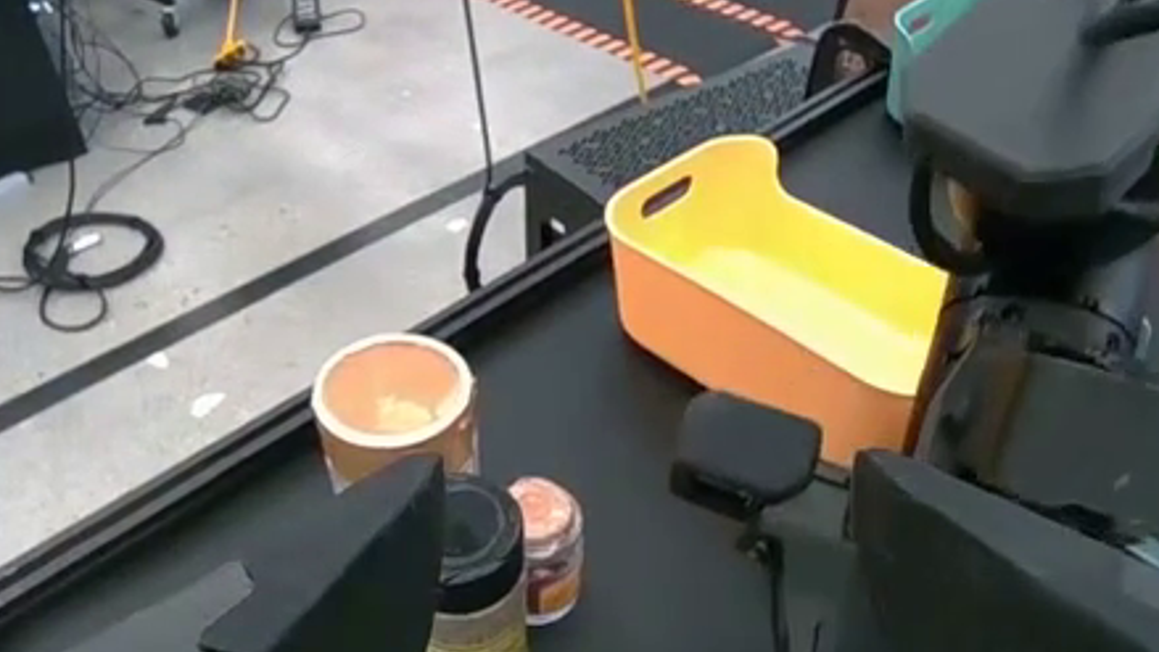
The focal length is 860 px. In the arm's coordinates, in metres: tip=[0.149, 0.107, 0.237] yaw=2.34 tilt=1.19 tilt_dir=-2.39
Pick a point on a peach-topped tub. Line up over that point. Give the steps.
Peach-topped tub: at (399, 405)
Going straight down, the gripper lands: below the picture
Offset right in the picture ≈ -0.067 m
Offset up in the picture ≈ 0.162 m
Picture right, in the arm's axes = (cos(yaw), sin(yaw)) = (cos(2.34), sin(2.34)) = (-0.696, 0.718)
Picture up, in the arm's axes = (-sin(yaw), cos(yaw)) = (-0.718, -0.696)
Move = offset right × picture right + offset up × picture up = -0.067 × (-0.696, 0.718) + 0.162 × (-0.718, -0.696) = (-0.070, -0.161) m
New position = tip + move = (0.149, 0.107) + (-0.070, -0.161) = (0.079, -0.054) m
Distance to move = √((-0.070)² + (-0.161)²) = 0.176 m
Lined up before the move (within 0.02 m)? 0.176 ≥ 0.02, so no
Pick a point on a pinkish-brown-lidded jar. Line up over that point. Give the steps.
Pinkish-brown-lidded jar: at (547, 542)
Going straight down, the gripper lands: below the picture
Offset right in the picture ≈ -0.008 m
Offset up in the picture ≈ 0.127 m
Picture right, in the arm's axes = (cos(yaw), sin(yaw)) = (cos(2.34), sin(2.34)) = (-0.696, 0.718)
Picture up, in the arm's axes = (-sin(yaw), cos(yaw)) = (-0.718, -0.696)
Move = offset right × picture right + offset up × picture up = -0.008 × (-0.696, 0.718) + 0.127 × (-0.718, -0.696) = (-0.086, -0.094) m
New position = tip + move = (0.149, 0.107) + (-0.086, -0.094) = (0.063, 0.013) m
Distance to move = √((-0.086)² + (-0.094)²) = 0.127 m
Lined up before the move (within 0.02 m)? 0.127 ≥ 0.02, so no
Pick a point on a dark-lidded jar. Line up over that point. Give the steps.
Dark-lidded jar: at (479, 605)
Going straight down, the gripper lands: below the picture
Offset right in the picture ≈ -0.030 m
Offset up in the picture ≈ 0.079 m
Picture right, in the arm's axes = (cos(yaw), sin(yaw)) = (cos(2.34), sin(2.34)) = (-0.696, 0.718)
Picture up, in the arm's axes = (-sin(yaw), cos(yaw)) = (-0.718, -0.696)
Move = offset right × picture right + offset up × picture up = -0.030 × (-0.696, 0.718) + 0.079 × (-0.718, -0.696) = (-0.036, -0.077) m
New position = tip + move = (0.149, 0.107) + (-0.036, -0.077) = (0.113, 0.030) m
Distance to move = √((-0.036)² + (-0.077)²) = 0.085 m
Lined up before the move (within 0.02 m)? 0.085 ≥ 0.02, so no
